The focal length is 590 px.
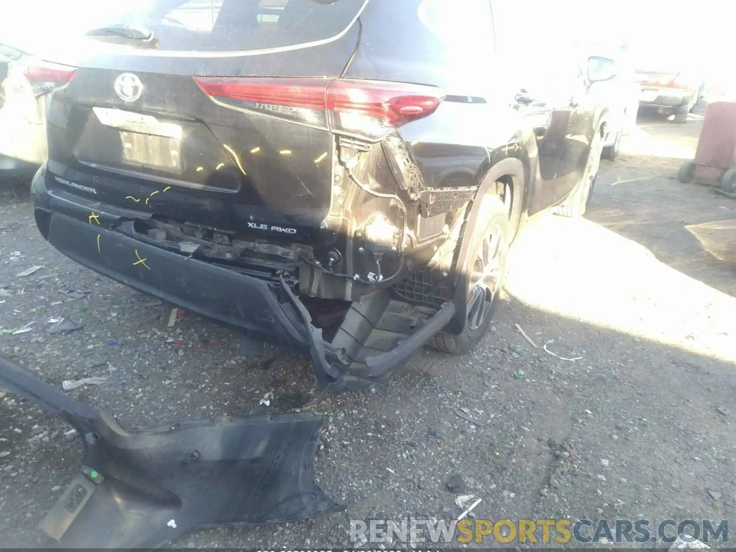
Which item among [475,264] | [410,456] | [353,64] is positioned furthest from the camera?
[475,264]

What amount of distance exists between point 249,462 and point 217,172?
119 cm

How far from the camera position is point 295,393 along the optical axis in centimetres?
315

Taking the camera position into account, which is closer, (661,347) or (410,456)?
(410,456)

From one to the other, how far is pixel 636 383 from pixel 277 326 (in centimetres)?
232

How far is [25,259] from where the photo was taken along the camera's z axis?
447 cm

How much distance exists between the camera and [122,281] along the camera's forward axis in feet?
9.12

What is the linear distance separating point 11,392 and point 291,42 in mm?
2106

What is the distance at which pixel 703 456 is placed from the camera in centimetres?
298

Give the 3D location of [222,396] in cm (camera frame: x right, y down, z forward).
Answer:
(-76, 63, 307)

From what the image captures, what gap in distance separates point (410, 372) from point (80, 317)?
211 centimetres

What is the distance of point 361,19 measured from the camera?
92.3 inches

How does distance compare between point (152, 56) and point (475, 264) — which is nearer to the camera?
point (152, 56)

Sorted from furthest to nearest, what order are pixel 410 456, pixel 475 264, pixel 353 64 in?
1. pixel 475 264
2. pixel 410 456
3. pixel 353 64

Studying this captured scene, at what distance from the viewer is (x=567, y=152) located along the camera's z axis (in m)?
4.59

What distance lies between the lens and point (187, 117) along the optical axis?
237 centimetres

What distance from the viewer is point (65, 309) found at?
3806mm

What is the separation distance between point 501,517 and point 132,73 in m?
2.44

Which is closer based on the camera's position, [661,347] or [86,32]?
[86,32]

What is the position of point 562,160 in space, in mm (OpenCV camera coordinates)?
(1475, -875, 4504)

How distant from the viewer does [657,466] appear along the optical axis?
9.44 ft

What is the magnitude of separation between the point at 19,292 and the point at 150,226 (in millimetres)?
1879

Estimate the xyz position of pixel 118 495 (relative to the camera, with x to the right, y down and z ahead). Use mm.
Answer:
(-949, 836, 2241)
